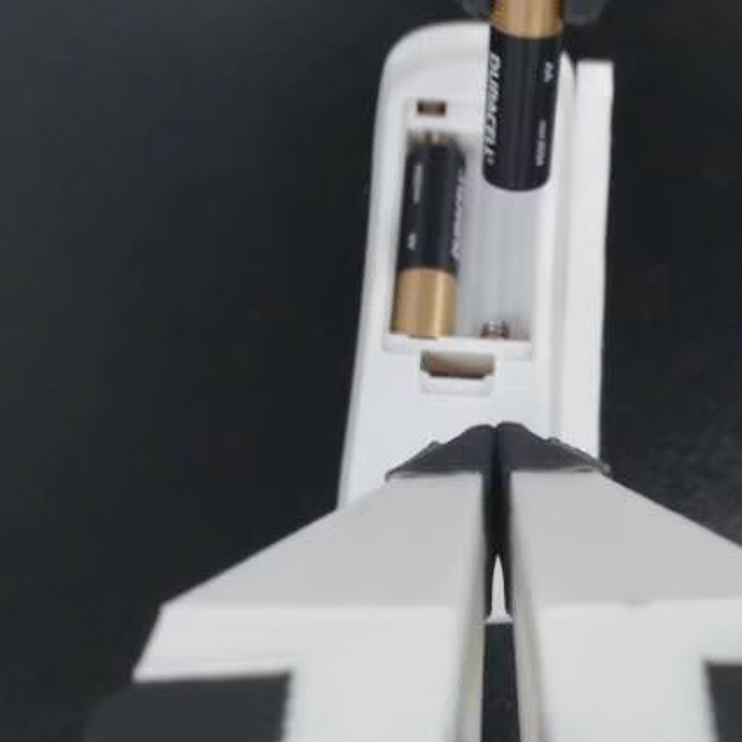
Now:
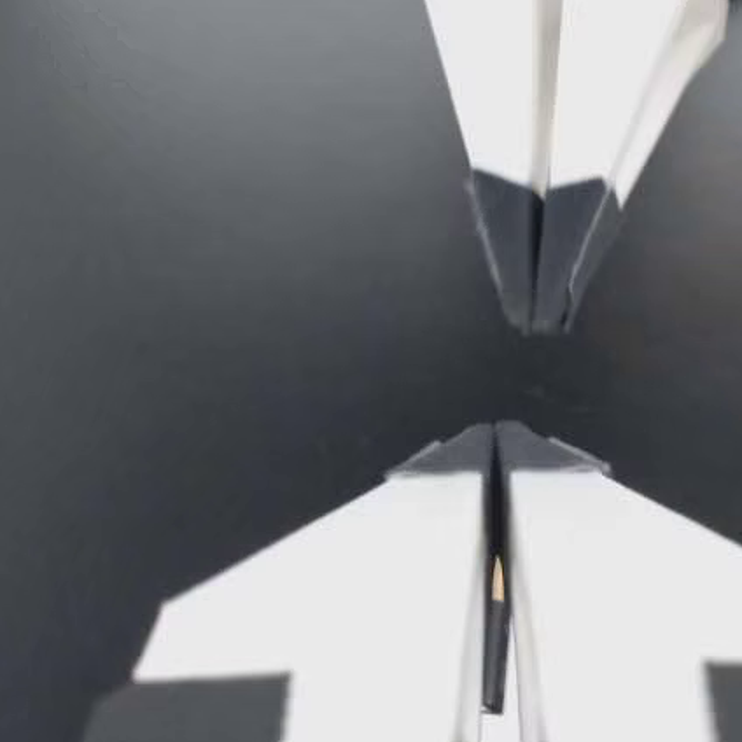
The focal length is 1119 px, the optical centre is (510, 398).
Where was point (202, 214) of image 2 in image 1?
out of view
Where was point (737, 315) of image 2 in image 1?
out of view
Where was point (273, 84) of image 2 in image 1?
out of view
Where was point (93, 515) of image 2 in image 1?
out of view
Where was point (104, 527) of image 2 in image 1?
[3, 115]
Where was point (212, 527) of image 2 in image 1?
[144, 110]
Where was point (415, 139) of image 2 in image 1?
out of view
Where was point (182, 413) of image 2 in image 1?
out of view
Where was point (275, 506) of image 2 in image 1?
[224, 80]
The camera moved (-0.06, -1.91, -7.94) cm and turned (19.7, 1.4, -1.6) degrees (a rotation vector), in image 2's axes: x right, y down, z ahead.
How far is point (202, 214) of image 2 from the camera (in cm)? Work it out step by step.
In image 1: out of view, so can't triangulate
Estimated depth ≈ 44.2 cm
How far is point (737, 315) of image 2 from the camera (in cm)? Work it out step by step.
In image 1: out of view, so can't triangulate
Estimated depth ≈ 42.6 cm
